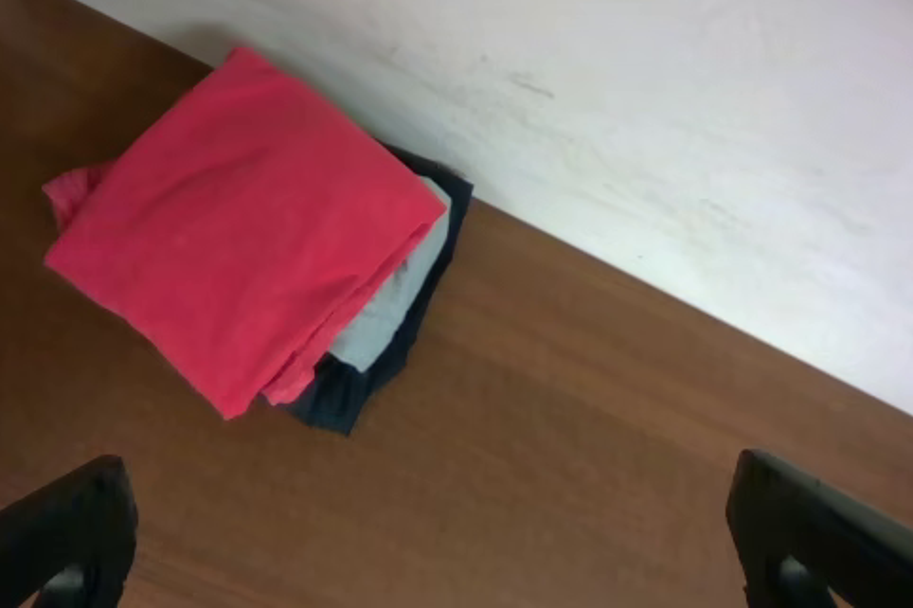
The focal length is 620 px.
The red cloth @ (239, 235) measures 20.2 centimeters across.
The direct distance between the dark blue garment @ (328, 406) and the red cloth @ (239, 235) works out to 15.1 centimeters.
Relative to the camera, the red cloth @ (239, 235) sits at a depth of 44.4 centimeters.
